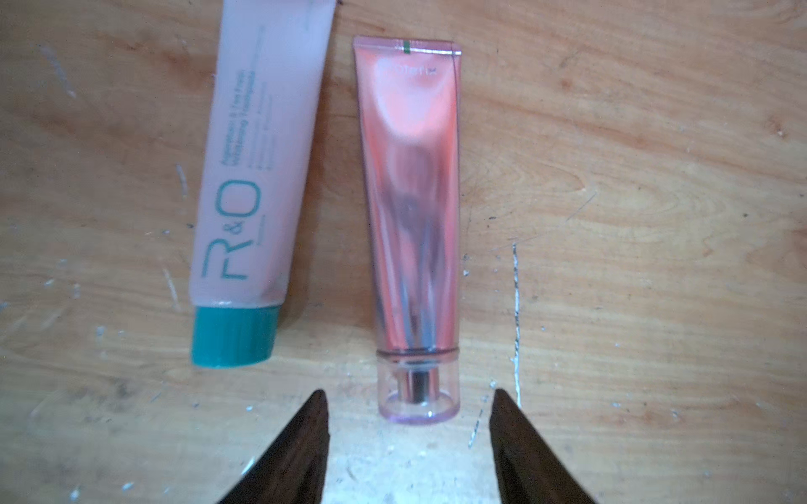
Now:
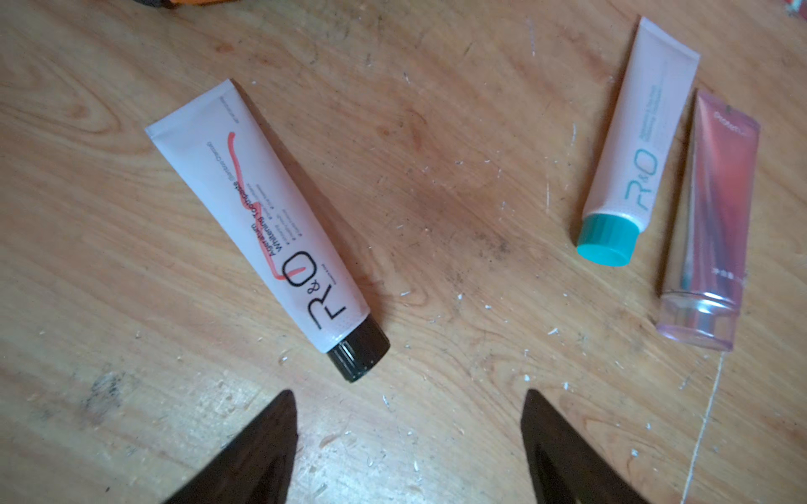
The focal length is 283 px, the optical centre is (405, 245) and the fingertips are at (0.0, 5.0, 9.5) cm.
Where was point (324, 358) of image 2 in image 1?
out of view
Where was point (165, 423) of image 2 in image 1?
out of view
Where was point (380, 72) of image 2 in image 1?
out of view
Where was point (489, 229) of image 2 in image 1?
[90, 377]
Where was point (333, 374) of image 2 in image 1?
out of view
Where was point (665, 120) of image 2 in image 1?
[269, 115]
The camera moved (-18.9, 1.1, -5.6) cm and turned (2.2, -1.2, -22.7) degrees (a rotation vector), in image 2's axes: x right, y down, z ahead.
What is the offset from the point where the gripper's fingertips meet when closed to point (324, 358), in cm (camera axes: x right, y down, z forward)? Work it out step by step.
In image 1: out of view, so can't triangulate
Depth by eye ≈ 15.7 cm
Right of the camera ≈ -4.5 cm
Down from the camera ≈ 5.9 cm
From the fingertips = (right, down, depth) - fingertips = (-4.5, 5.9, 15.7) - (0.0, 5.0, 9.5) = (-4.5, 0.9, 6.2) cm
If I closed now, would that point be between the fingertips? no
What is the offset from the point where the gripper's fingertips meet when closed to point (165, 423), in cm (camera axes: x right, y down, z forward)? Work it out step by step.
In image 1: out of view, so can't triangulate
Depth by eye ≈ 14.5 cm
Right of the camera ≈ -12.4 cm
Down from the camera ≈ 8.6 cm
From the fingertips = (right, down, depth) - fingertips = (-12.4, 8.6, 14.5) - (0.0, 5.0, 9.5) = (-12.4, 3.6, 5.0) cm
If I closed now, would that point be between the fingertips? no
